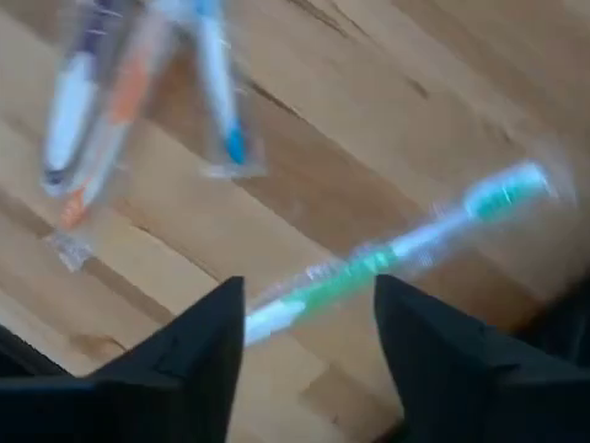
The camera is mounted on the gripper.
how far away is point [75, 37] from point [384, 105]
Measure in millimetres. Roughly is fine. Digits only.
Answer:
142
quick q: point [306, 31] farther from cam than point [189, 346]?
Answer:
yes
How far into the scene is point [248, 187], counting from the camera? Measure in millimetres. Roughly is fine. Digits only.
Answer:
186
